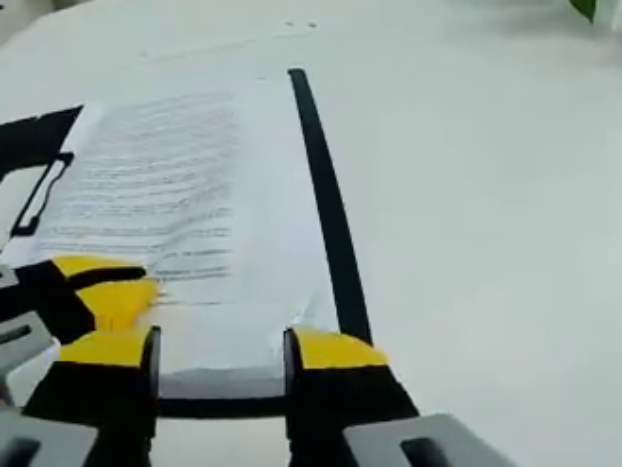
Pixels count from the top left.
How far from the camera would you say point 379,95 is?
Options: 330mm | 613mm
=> 330mm
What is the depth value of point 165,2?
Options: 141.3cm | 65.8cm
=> 65.8cm
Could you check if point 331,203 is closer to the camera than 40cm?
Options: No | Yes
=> Yes
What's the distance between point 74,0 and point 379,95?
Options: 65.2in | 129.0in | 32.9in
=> 129.0in
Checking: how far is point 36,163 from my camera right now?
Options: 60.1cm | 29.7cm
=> 29.7cm
